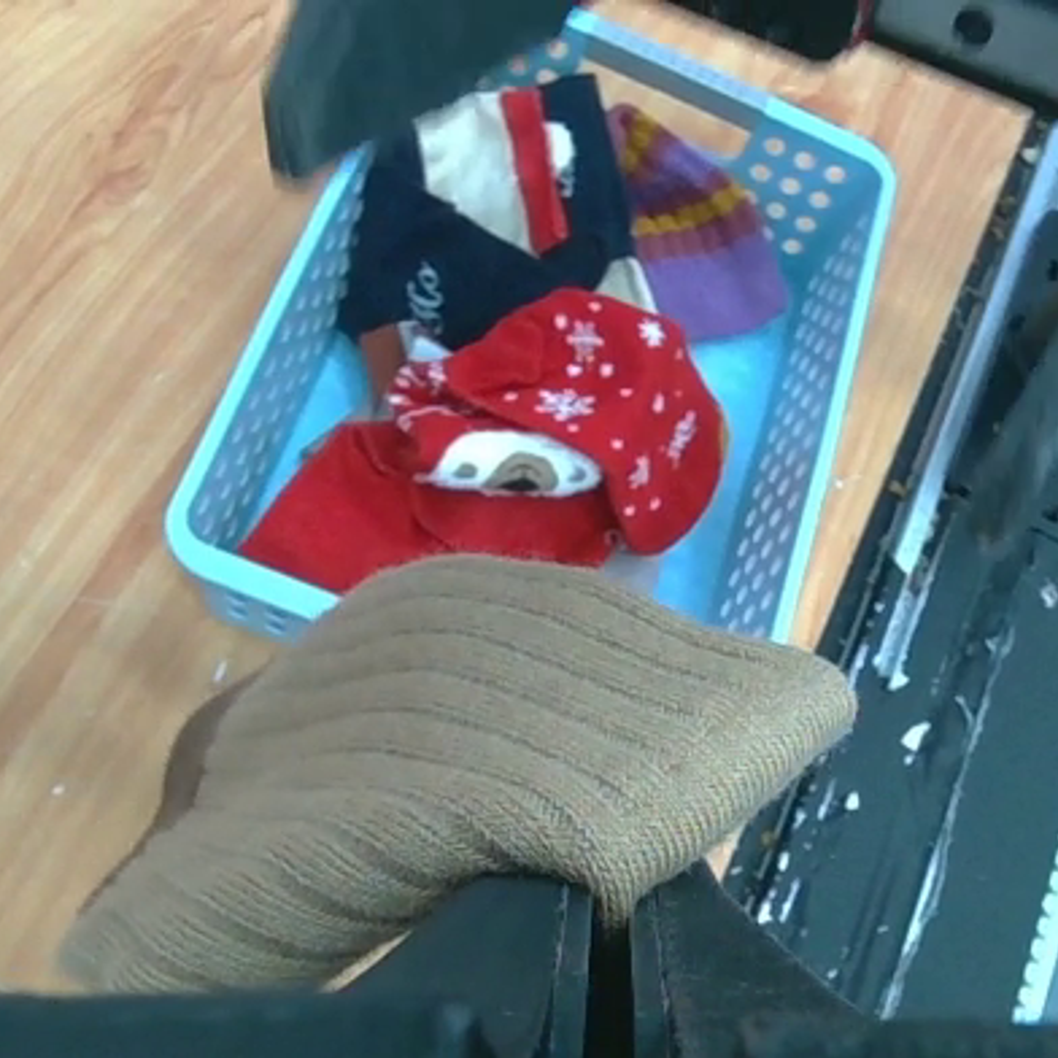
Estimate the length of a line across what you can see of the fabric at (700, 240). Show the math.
Actual size ≈ 9.6 cm
Endpoints: (658, 123), (734, 333)
Apparent size = sqrt((734 - 658)^2 + (333 - 123)^2) = 223 px
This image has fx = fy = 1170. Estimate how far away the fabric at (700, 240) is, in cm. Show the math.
Depth = focal length * actual size / apparent size = 1170 * 9.6 / 223 = 50.4 cm
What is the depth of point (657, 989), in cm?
8.1
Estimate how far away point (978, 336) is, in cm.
60.5
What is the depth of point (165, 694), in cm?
43.5
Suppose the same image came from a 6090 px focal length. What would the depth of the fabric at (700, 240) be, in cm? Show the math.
Depth = focal length * actual size / apparent size = 6090 * 9.6 / 223 = 262.2 cm
